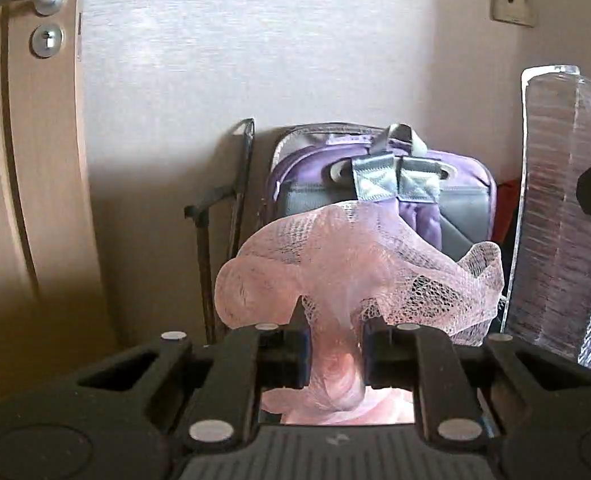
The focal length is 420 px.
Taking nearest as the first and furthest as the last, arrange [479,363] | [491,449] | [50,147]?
[491,449]
[479,363]
[50,147]

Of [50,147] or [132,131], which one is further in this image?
[132,131]

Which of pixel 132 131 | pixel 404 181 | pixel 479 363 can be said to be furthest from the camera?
pixel 132 131

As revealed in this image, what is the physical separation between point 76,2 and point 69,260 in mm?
407

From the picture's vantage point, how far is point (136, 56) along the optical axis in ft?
1.970

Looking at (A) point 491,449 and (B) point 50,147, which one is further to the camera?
(B) point 50,147

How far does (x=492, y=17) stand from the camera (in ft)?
1.797

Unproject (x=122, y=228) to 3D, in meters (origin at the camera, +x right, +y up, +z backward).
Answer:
(-0.317, 0.016, -0.728)

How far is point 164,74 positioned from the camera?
61.4cm

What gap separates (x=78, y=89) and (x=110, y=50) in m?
0.106

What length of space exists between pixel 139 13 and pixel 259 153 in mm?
307

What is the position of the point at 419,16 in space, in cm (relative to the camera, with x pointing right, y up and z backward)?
(18.5, 34.1, -55.8)

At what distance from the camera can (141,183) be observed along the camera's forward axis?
69.2 cm

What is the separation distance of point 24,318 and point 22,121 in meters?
0.365

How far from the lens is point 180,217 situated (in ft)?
2.349

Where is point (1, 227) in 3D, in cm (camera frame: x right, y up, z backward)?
(-50.2, 0.8, -58.9)

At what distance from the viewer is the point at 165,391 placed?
0.077 metres

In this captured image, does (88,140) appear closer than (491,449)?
No

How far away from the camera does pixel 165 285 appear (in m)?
0.773

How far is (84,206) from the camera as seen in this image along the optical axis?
23.87 inches

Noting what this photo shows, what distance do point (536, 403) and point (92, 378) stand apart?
0.085m

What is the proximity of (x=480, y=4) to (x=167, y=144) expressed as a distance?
55.8 centimetres

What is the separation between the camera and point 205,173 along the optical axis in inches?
26.85
